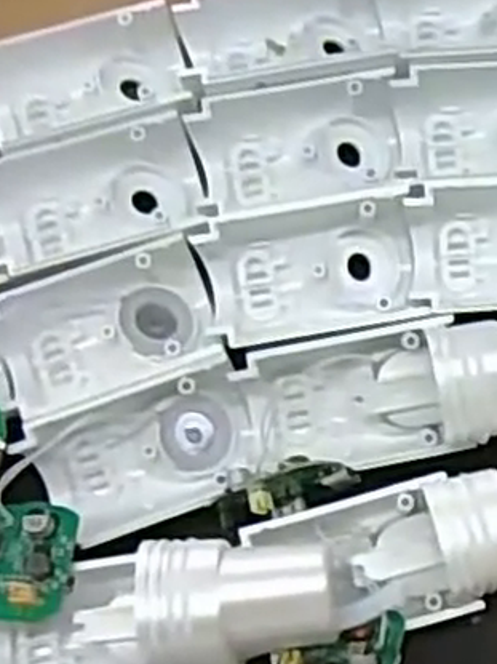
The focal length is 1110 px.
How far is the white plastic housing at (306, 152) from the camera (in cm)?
30.1
